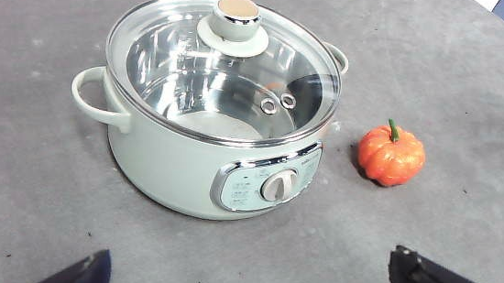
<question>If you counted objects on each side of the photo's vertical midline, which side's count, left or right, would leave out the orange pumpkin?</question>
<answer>Left.</answer>
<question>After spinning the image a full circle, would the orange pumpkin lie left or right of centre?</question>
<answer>Right.</answer>
